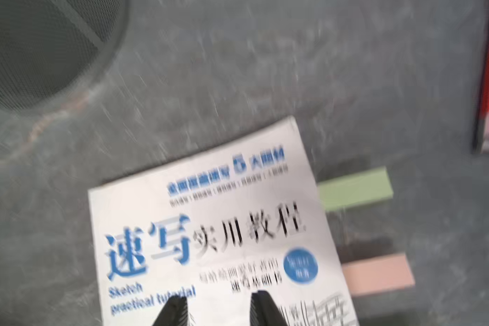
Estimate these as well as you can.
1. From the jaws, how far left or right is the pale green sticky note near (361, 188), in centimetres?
right 10.3
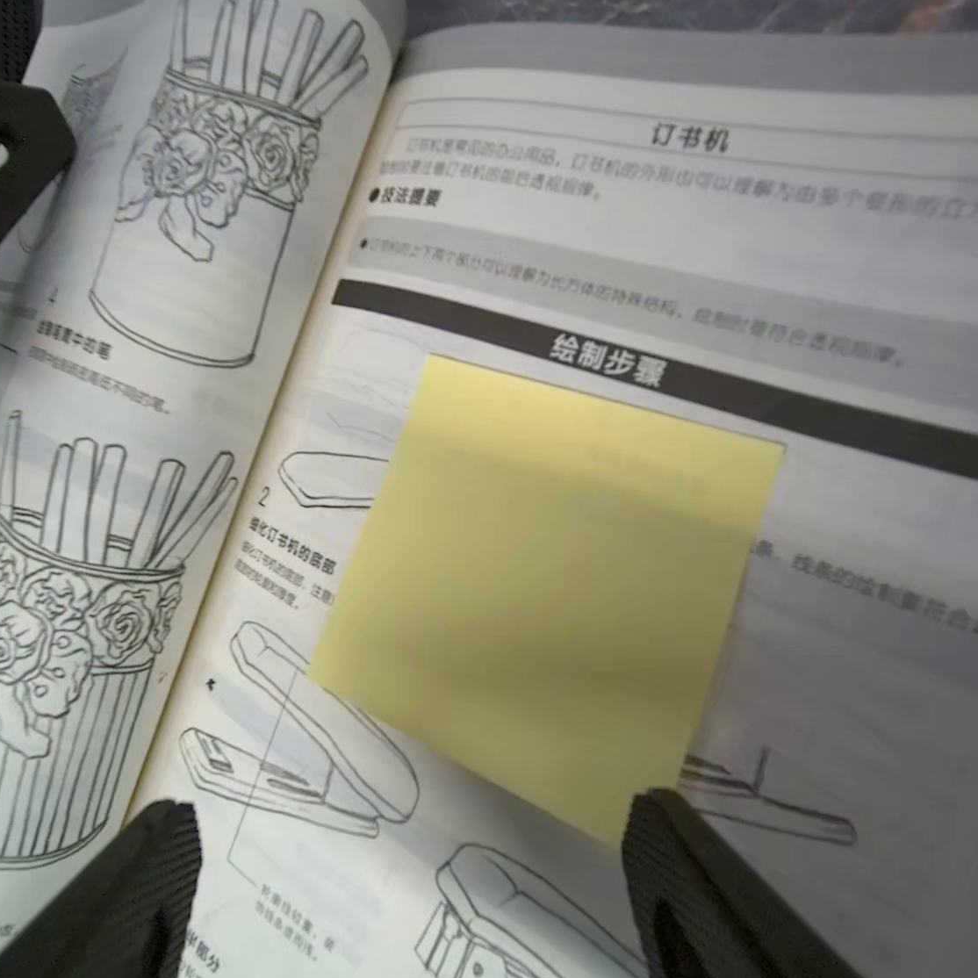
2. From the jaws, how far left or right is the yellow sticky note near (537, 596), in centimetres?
right 2.7
